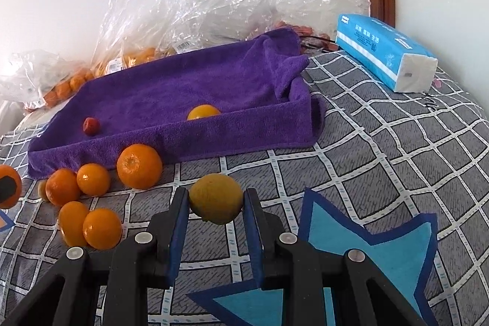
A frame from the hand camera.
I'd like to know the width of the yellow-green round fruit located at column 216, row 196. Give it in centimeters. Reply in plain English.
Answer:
2.5 cm, roughly.
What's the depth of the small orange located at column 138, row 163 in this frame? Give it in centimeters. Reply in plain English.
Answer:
Around 18.1 cm.
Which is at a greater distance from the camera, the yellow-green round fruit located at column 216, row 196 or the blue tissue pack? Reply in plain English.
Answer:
My answer is the blue tissue pack.
